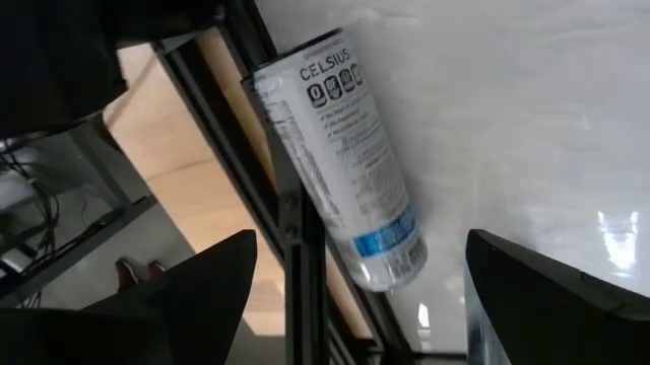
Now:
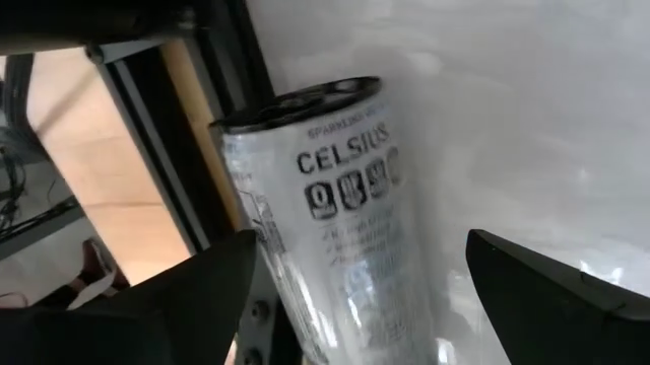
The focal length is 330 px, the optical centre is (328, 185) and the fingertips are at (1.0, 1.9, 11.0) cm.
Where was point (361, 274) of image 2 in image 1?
[348, 141]
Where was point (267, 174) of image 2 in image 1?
[284, 86]
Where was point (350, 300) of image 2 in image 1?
[345, 160]
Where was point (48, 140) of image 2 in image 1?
[114, 131]
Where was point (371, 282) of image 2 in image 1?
[355, 146]
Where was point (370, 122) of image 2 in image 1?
[337, 48]
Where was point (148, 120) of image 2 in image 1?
[197, 90]
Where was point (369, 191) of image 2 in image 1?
[343, 88]
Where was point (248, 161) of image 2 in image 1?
[271, 82]
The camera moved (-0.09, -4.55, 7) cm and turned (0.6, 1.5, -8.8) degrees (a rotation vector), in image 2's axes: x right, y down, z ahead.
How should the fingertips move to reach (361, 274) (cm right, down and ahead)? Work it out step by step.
Match in image 1: (348, 141)
Lens distortion: small
Corrected for the turn = (348, 141) rotated by (-0.6, -1.5, 8.8) degrees = (346, 147)
Disparity in y = 147 - 274 = -127 px
Pixels from centre = 147 - 185 = -38 px
Depth = (focal length × move down - pixels from centre × move ahead) / disparity = (330 × (-4.55) - (-38) × 7) / (-127) = (-1501.5 - (-266)) / (-127) = -1235.5 / (-127) = 9.7 cm
Right of the camera = (x - centre x) × depth / focal length = (361 - 328) × 9.7 / 330 = 1.0 cm
Down from the camera = (y - centre y) × depth / focal length = (274 - 185) × 9.7 / 330 = 2.6 cm
Offset = (right, down, depth) - fingertips = (1.0, 2.6, 9.7) - (1.0, 1.9, 11.0) = (0.0, 0.7, -1.3) cm
Between the fingers? yes
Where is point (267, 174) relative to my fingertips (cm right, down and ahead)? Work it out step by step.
Match in image 1: (284, 86)
Lens distortion: small
Corrected for the turn = (284, 86) rotated by (-0.6, -1.5, 8.8) degrees = (291, 83)
Disparity in y = 83 - 174 = -91 px
Pixels from centre = 83 - 185 = -102 px
Depth = (focal length × move down - pixels from centre × move ahead) / disparity = (330 × (-4.55) - (-102) × 7) / (-91) = (-1501.5 - (-714)) / (-91) = -787.5 / (-91) = 8.7 cm
Right of the camera = (x - centre x) × depth / focal length = (267 - 328) × 8.7 / 330 = -1.6 cm
Down from the camera = (y - centre y) × depth / focal length = (174 - 185) × 8.7 / 330 = -0.3 cm
Offset = (right, down, depth) - fingertips = (-1.6, -0.3, 8.7) - (1.0, 1.9, 11.0) = (-2.6, -2.2, -2.3) cm
Between the fingers? no
